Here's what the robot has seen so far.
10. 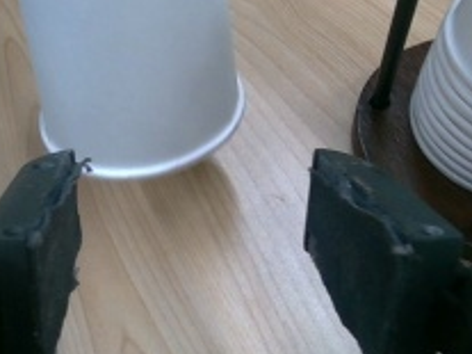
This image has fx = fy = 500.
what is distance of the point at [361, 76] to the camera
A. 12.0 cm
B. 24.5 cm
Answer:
B
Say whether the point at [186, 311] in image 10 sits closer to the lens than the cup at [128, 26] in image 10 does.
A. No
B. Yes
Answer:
A
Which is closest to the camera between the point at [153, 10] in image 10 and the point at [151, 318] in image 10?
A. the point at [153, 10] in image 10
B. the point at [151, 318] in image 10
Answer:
A
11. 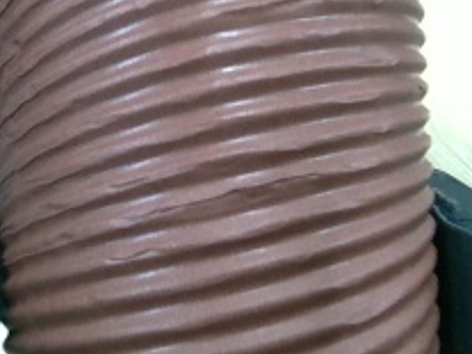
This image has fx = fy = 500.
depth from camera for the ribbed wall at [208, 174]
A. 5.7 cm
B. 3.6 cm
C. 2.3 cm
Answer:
A
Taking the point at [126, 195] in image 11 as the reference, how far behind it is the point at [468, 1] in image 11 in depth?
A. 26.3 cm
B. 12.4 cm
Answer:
A
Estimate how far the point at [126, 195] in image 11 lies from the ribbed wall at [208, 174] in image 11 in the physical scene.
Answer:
1.0 cm
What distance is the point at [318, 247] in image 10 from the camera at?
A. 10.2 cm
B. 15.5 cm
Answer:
A
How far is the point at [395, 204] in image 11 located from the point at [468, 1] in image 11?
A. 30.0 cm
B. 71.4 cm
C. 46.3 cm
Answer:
A
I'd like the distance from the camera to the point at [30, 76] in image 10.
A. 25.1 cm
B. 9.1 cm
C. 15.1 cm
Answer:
A
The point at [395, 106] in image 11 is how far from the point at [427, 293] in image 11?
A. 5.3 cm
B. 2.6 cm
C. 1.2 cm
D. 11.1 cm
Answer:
B
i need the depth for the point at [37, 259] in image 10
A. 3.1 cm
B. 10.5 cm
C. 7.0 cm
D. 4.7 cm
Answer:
C
